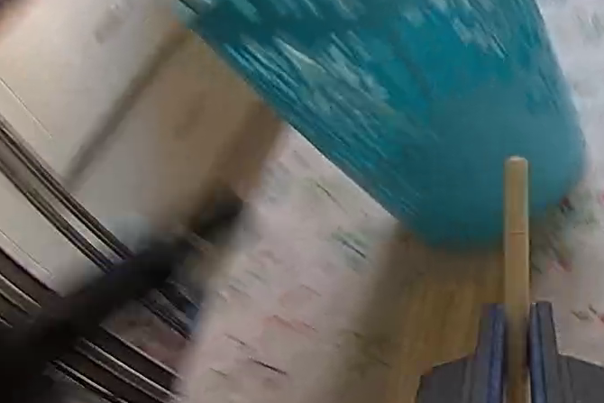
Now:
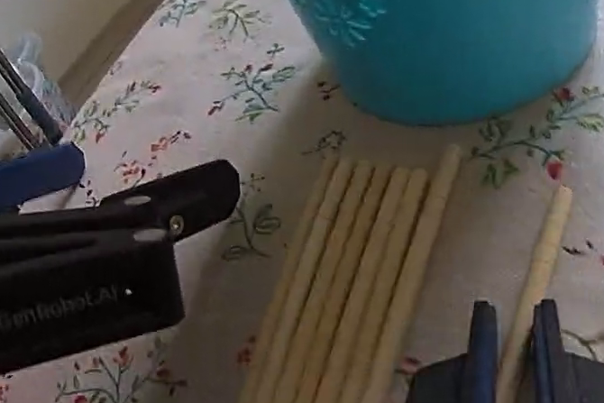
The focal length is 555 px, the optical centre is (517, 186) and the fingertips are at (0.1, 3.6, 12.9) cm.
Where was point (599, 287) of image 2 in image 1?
[599, 336]
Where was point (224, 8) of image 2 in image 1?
[311, 184]
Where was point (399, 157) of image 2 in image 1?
[458, 280]
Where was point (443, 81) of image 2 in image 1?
[475, 223]
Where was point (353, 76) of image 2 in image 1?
[420, 229]
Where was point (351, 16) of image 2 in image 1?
[404, 198]
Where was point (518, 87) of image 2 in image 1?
[529, 211]
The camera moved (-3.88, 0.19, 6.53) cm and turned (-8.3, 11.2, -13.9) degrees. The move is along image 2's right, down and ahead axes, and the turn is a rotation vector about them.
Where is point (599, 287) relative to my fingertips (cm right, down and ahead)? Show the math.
In image 1: (599, 336)
Lens distortion: small
With the camera's turn undone = (599, 336) rotated by (8.3, -11.2, 13.9) degrees = (462, 254)
Disparity in x = 462 - 599 = -137 px
Pixels from centre = 462 - 517 = -55 px
Depth = (focal length * move right - pixels from centre * move ahead) / disparity = (555 * (-3.88) - (-55) * 6.53) / (-137) = (-2153.4 - (-359.15)) / (-137) = -1794.25 / (-137) = 13.1 cm
Right of the camera = (x - centre x) * depth / focal length = (599 - 517) * 13.1 / 555 = 1.9 cm
Down from the camera = (y - centre y) * depth / focal length = (287 - 186) * 13.1 / 555 = 2.4 cm
From the fingertips = (right, down, depth) - fingertips = (1.9, 2.4, 13.1) - (0.1, 3.6, 12.9) = (1.8, -1.2, 0.2) cm
Is that point where the fingertips would close? maybe
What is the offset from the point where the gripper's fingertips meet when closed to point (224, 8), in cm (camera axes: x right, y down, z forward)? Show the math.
In image 1: (311, 184)
Lens distortion: too large to triangulate
Depth by eye: about 23.7 cm
Right of the camera: about -14.5 cm
Down from the camera: about -8.8 cm
From the fingertips = (right, down, depth) - fingertips = (-14.5, -8.8, 23.7) - (0.1, 3.6, 12.9) = (-14.6, -12.4, 10.8) cm
Is that point where the fingertips would close? no
